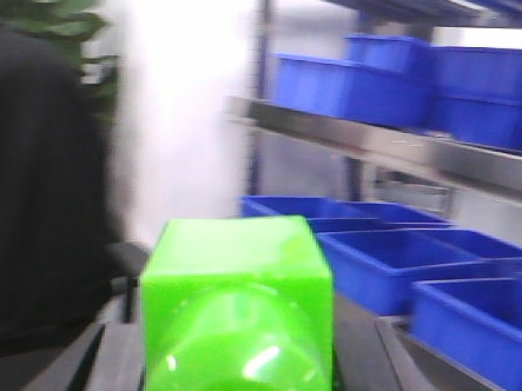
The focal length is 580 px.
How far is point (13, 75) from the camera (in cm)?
120.4
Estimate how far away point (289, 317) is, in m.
0.084
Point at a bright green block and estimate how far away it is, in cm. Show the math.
Location: (237, 351)
Edges: (145, 359), (332, 359)
Span in pixels = 332 − 145 = 187 px
Physical span ≈ 2.7 cm
Distance from the camera = focal length × physical span ÷ span in pixels = 580 × 2.7 ÷ 187 = 8.4 cm
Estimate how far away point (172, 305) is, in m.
0.087
